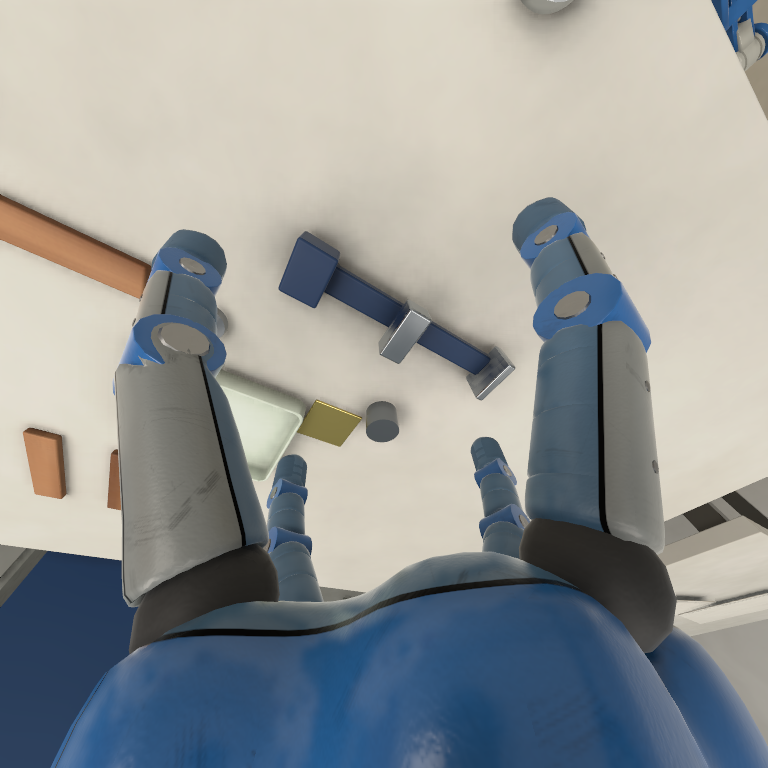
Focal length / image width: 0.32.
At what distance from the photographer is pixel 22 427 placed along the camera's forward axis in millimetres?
269

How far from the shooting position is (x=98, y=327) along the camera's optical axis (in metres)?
0.213

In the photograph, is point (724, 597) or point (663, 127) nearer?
point (663, 127)

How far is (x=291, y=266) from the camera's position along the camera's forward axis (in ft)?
0.546

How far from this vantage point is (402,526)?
43.9 centimetres

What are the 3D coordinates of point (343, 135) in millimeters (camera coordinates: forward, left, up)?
(155, 23, 140)

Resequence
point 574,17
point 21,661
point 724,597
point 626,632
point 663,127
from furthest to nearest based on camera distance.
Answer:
point 724,597
point 21,661
point 663,127
point 574,17
point 626,632

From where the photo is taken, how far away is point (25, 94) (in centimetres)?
13.8

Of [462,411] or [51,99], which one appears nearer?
[51,99]

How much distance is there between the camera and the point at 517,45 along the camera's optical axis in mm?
138

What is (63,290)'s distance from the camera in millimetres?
195

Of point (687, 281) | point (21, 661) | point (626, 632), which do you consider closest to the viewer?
point (626, 632)

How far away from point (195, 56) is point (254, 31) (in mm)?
32

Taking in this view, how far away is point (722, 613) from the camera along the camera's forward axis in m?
0.926

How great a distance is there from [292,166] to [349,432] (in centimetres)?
22.5

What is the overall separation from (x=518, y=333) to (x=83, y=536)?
63.4cm

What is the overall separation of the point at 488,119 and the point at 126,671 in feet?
0.769

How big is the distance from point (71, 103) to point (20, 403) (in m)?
0.261

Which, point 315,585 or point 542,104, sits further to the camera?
point 542,104

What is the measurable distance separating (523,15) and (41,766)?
144.5cm

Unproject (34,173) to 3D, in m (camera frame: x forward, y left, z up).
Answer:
(0.156, 0.199, 0.120)

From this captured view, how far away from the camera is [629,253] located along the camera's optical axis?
0.203m

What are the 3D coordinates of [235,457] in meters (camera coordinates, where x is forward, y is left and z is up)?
(0.052, 0.028, -0.014)
